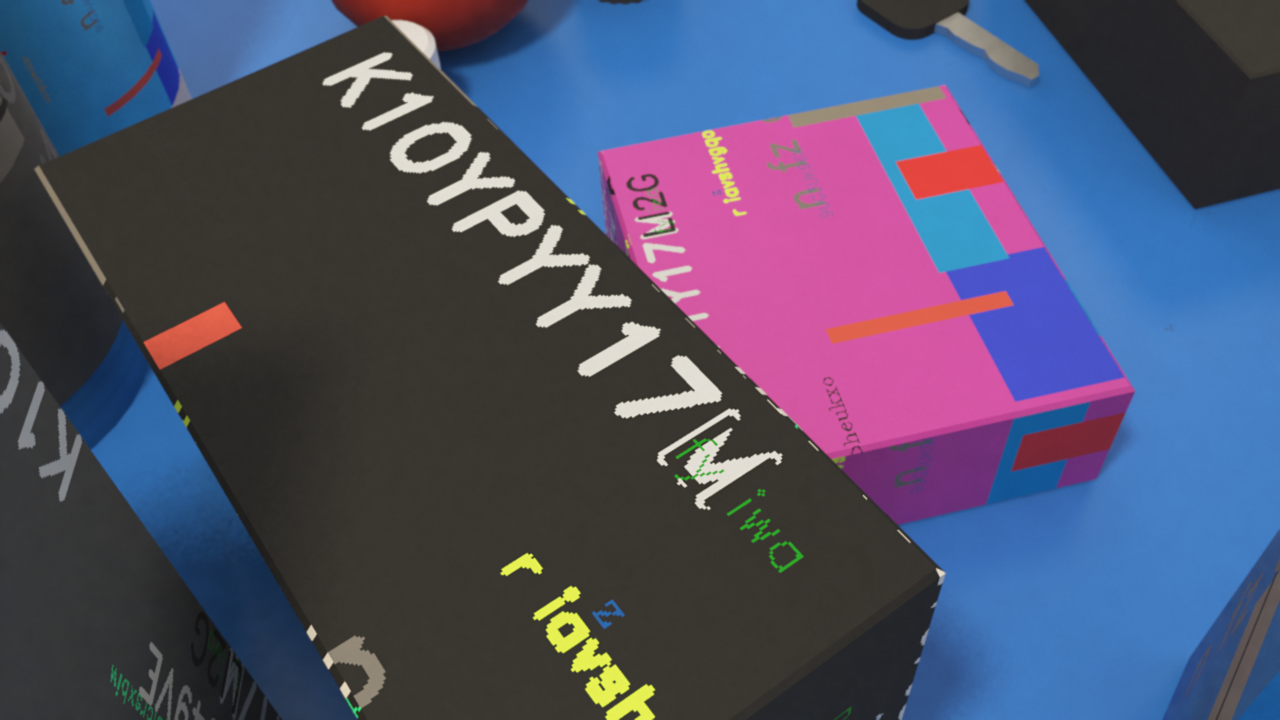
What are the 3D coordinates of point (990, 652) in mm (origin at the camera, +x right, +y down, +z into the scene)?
(61, 51, 210)

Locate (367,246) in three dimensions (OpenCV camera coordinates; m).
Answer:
(-0.038, -0.016, 0.170)

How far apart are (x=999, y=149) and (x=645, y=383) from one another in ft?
0.55

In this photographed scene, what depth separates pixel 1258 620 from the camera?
149 millimetres

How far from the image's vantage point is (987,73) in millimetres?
306

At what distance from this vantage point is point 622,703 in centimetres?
12.7

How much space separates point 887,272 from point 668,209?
0.04 meters

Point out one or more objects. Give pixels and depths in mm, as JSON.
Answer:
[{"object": "box", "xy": [879, 296], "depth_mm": 223}]

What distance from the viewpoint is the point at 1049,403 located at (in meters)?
0.21

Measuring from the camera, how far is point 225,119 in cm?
18.9

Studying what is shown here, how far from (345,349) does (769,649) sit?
68mm

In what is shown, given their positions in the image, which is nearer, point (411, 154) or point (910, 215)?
point (411, 154)

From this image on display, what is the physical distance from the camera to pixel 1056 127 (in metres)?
0.29

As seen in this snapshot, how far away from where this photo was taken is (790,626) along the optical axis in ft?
0.43

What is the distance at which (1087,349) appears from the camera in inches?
8.40

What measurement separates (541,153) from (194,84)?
99 millimetres

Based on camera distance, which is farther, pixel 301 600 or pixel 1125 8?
pixel 1125 8

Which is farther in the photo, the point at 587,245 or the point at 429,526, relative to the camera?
the point at 587,245
